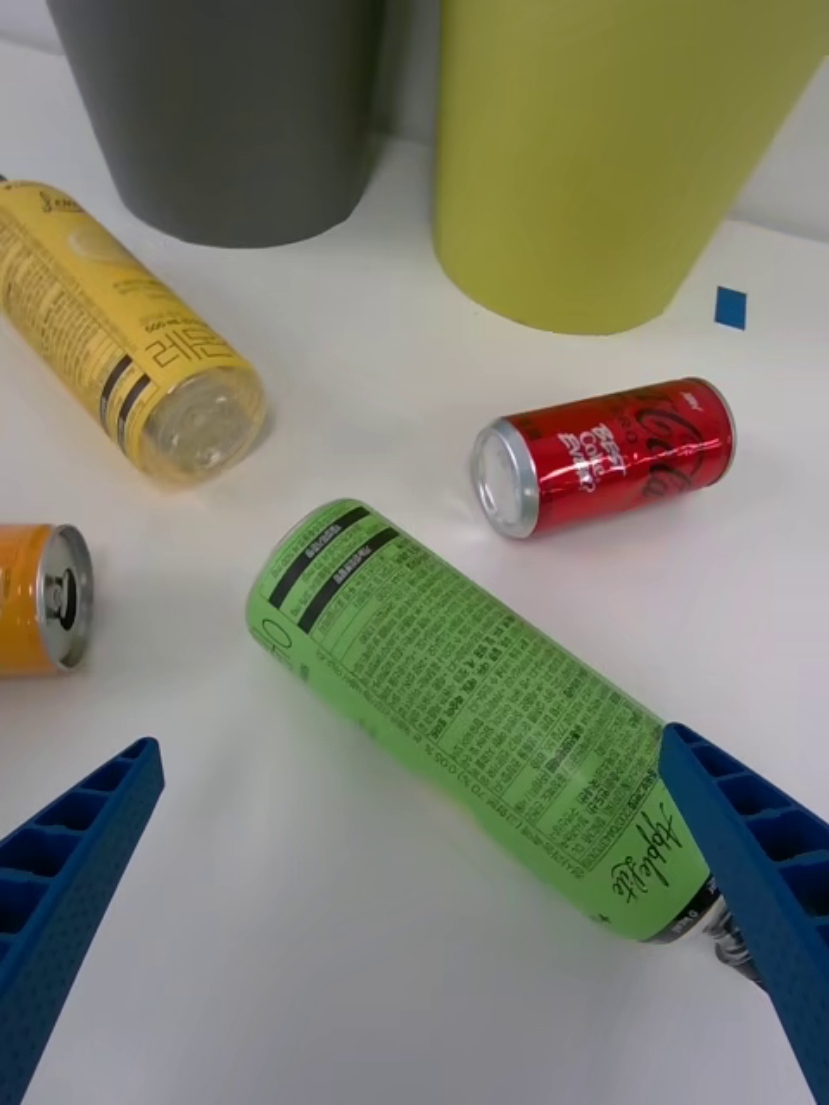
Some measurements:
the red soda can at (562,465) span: 11.4 centimetres
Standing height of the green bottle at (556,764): 6.4 centimetres
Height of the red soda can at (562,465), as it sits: 5.2 centimetres
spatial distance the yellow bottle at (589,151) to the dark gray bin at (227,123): 17.8 centimetres
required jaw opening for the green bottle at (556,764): 5.6 centimetres
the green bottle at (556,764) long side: 16.1 centimetres
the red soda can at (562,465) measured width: 4.8 centimetres
